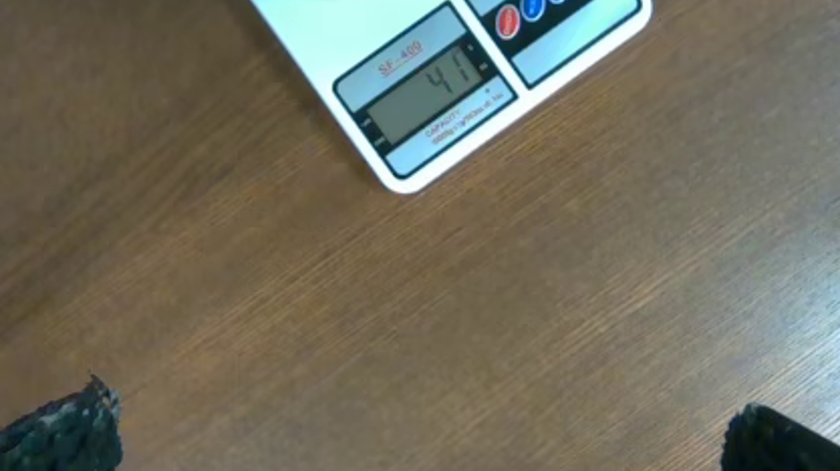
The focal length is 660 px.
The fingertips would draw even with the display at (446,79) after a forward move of 0.226m.
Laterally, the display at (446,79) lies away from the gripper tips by 0.006m to the right.
